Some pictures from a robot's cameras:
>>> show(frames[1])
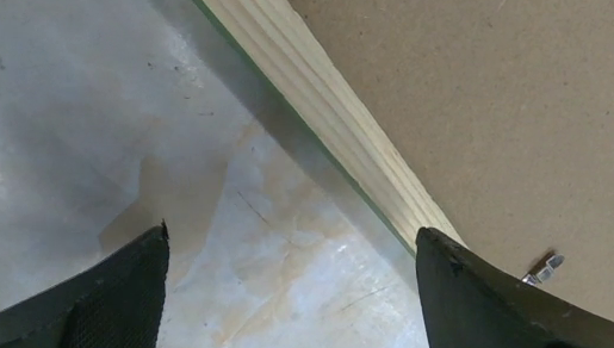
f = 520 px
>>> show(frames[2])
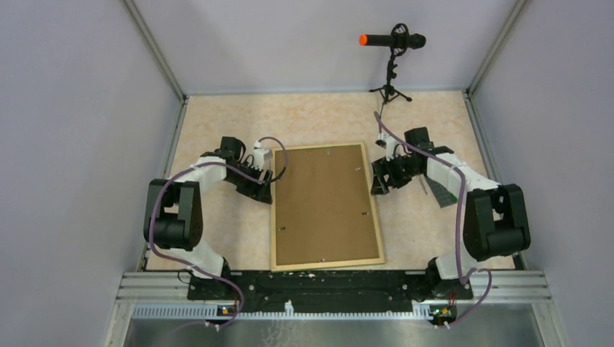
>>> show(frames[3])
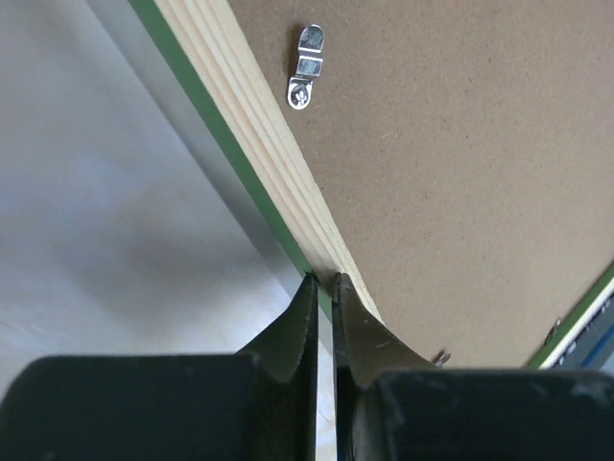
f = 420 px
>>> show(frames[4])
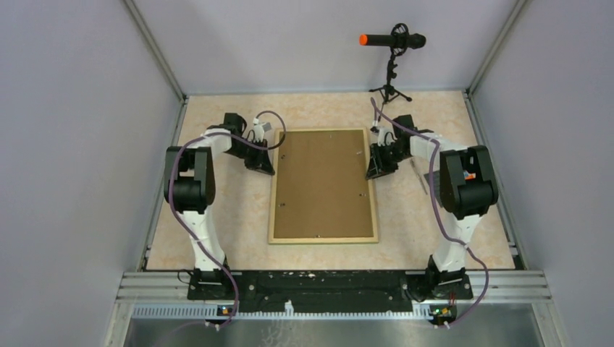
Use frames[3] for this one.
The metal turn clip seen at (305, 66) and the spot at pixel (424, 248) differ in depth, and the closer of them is the metal turn clip seen at (305, 66).
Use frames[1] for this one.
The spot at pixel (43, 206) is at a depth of 13.5 cm.
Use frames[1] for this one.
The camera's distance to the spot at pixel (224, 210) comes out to 15.6 cm.
